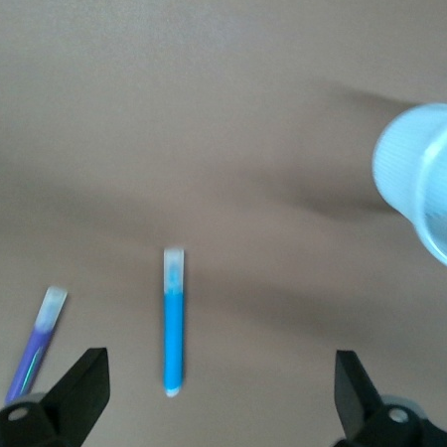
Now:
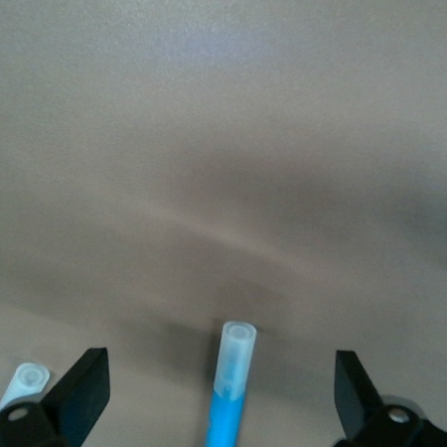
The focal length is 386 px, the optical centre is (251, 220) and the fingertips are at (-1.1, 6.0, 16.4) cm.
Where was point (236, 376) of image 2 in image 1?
[176, 280]
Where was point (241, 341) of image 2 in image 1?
[175, 257]
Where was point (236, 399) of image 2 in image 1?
[178, 296]
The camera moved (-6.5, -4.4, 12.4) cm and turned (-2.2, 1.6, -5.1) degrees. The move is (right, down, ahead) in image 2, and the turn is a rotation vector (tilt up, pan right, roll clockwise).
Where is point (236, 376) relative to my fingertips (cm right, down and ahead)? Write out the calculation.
In image 1: (176, 280)
Lens distortion: small
Without the rotation = (176, 280) rotated by (2.2, -1.6, 5.1) degrees = (161, 258)
Disparity in y = 258 − 376 = -118 px
Pixels from centre = 258 − 220 = 38 px
Depth = (focal length × move down − pixels from centre × move ahead) ÷ disparity = (386 × (-4.4) − 38 × 12.4) ÷ (-118) = (-1698.4 − 471.2) ÷ (-118) = -2169.6 ÷ (-118) = 18.4 cm
Right of the camera = (x − centre x) × depth ÷ focal length = (236 − 251) × 18.4 ÷ 386 = -0.7 cm
Down from the camera = (y − centre y) × depth ÷ focal length = (376 − 220) × 18.4 ÷ 386 = 7.4 cm
Offset = (right, down, depth) − fingertips = (-0.7, 7.4, 18.4) − (-1.1, 6.0, 16.4) = (0.4, 1.4, 2.0) cm
Between the fingers? no
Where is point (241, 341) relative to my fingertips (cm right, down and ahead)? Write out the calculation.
In image 1: (175, 257)
Lens distortion: small
Without the rotation = (175, 257) rotated by (2.2, -1.6, 5.1) degrees = (162, 235)
Disparity in y = 235 − 341 = -106 px
Pixels from centre = 235 − 220 = 15 px
Depth = (focal length × move down − pixels from centre × move ahead) ÷ disparity = (386 × (-4.4) − 15 × 12.4) ÷ (-106) = (-1698.4 − 186) ÷ (-106) = -1884.4 ÷ (-106) = 17.8 cm
Right of the camera = (x − centre x) × depth ÷ focal length = (241 − 251) × 17.8 ÷ 386 = -0.5 cm
Down from the camera = (y − centre y) × depth ÷ focal length = (341 − 220) × 17.8 ÷ 386 = 5.6 cm
Offset = (right, down, depth) − fingertips = (-0.5, 5.6, 17.8) − (-1.1, 6.0, 16.4) = (0.6, -0.4, 1.4) cm
Between the fingers? maybe
